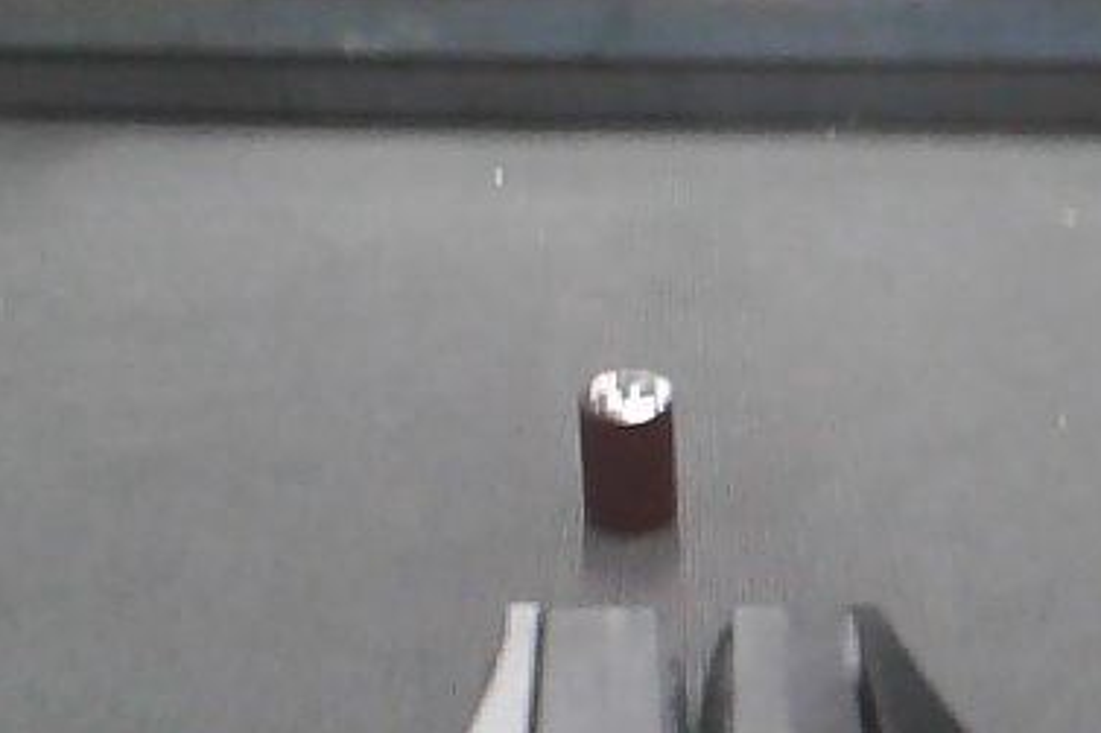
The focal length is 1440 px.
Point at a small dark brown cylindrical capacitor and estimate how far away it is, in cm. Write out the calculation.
Position in the image: (626, 424)
Endpoints: (623, 369), (631, 532)
Size in the image = √((631 - 623)² + (532 - 369)²) = 163 px
Actual size ≈ 5.0 cm
Distance = focal length × actual size / size in the image = 1440 × 5.0 / 163 = 44.2 cm
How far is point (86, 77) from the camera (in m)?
0.89
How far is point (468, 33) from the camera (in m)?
0.86
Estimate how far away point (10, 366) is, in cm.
55.3
